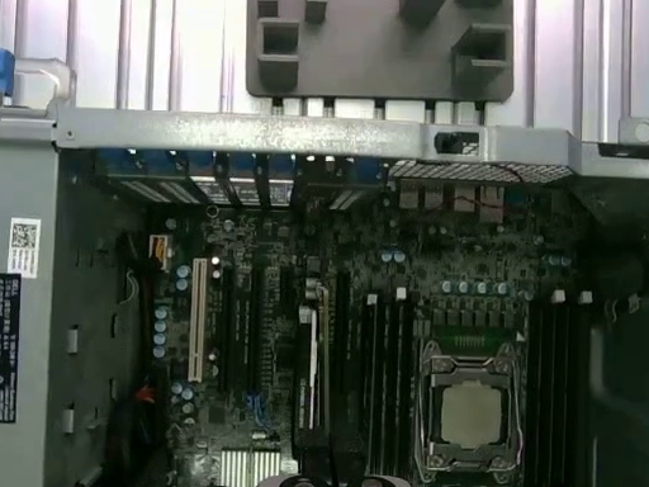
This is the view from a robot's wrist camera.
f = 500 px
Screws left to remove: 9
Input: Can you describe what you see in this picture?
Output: I see the inside of an open computer case from above, with a motherboard full of slots and connectors, a processor held in a metal frame, and a metal bracket running across the case.
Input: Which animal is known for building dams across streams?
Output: Beavers are known for building dams across streams.
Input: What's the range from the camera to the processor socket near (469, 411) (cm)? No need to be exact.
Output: The processor socket near (469, 411) sits about 36 cm away.
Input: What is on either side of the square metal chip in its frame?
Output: Rows of long, dark memory slots are on both sides of it.
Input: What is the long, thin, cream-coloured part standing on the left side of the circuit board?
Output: An expansion slot
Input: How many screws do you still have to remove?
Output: 9 screws
